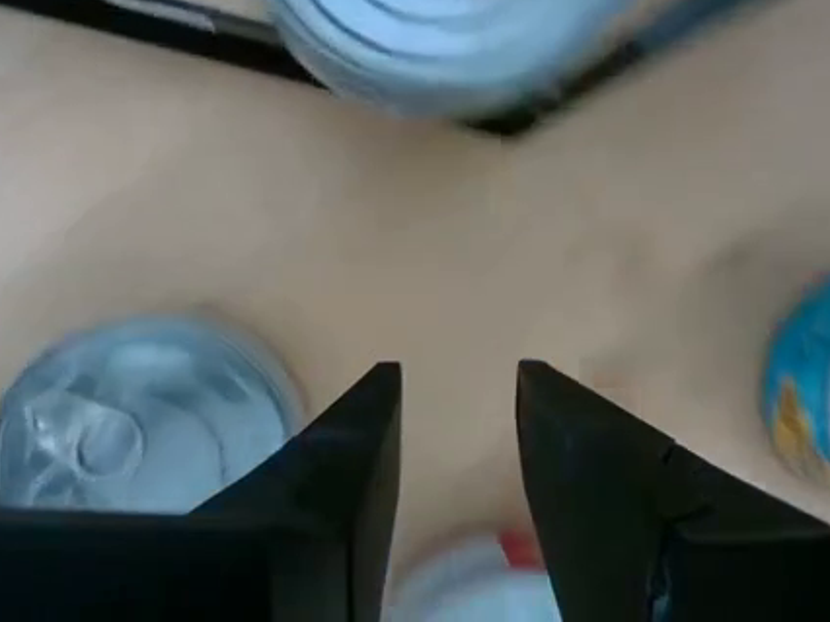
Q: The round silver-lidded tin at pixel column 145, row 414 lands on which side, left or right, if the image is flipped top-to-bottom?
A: Left.
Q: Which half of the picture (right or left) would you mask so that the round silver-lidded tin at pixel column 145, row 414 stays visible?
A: Right.
